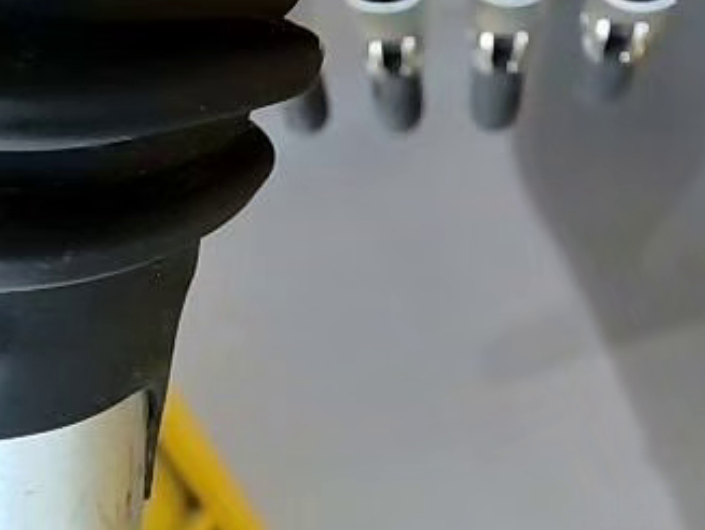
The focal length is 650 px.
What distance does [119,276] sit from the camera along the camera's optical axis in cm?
6.5

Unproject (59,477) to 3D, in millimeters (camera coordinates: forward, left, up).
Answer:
(76, 32, -23)

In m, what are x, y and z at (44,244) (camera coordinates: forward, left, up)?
(0.057, 0.026, 0.002)

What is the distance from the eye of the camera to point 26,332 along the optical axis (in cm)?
6.5

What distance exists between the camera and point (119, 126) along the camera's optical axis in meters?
0.054

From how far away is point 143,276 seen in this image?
0.220ft

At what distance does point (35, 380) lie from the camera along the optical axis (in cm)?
6.8

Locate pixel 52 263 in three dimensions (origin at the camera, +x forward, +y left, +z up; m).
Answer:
(0.058, 0.025, 0.000)

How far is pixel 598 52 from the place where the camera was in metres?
0.156

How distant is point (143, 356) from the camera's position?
7.5 centimetres

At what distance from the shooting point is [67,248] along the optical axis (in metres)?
0.058

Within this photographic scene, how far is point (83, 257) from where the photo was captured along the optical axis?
0.059 metres
